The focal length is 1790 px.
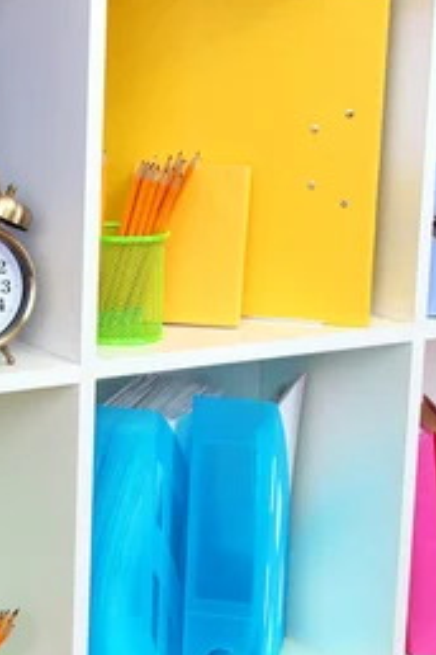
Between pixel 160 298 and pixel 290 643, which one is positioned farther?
pixel 290 643

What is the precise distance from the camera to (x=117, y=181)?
1.80m

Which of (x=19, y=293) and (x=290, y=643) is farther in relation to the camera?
(x=290, y=643)

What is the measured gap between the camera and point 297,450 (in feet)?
6.52

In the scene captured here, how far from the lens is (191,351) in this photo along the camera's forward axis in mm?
1672

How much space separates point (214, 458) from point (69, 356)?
0.22m

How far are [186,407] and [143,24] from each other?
0.40 meters

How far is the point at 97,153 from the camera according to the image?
1563 mm

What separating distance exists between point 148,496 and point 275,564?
0.19 metres

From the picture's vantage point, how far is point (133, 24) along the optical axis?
179 centimetres

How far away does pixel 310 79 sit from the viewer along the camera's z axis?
5.91 ft

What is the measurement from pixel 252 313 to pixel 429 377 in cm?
42

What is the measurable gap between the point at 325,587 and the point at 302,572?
0.12 ft

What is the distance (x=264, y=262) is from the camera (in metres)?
1.84

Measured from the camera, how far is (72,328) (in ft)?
5.28

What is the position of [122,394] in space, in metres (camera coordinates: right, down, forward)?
(-0.10, 0.07, 1.88)

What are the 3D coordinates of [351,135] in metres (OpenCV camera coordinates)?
(0.13, -0.19, 1.79)

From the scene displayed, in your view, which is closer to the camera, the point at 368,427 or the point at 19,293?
the point at 19,293

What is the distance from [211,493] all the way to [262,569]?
9 cm

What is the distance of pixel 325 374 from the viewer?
194 cm

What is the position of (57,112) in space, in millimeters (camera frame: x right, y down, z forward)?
(-143, -191, 1585)
